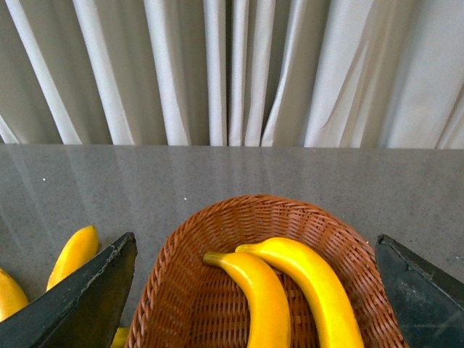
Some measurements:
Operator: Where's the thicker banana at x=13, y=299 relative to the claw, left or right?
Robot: left
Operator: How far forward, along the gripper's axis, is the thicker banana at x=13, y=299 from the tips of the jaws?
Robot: 4.8 in
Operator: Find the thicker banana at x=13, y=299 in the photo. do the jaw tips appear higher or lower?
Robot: higher
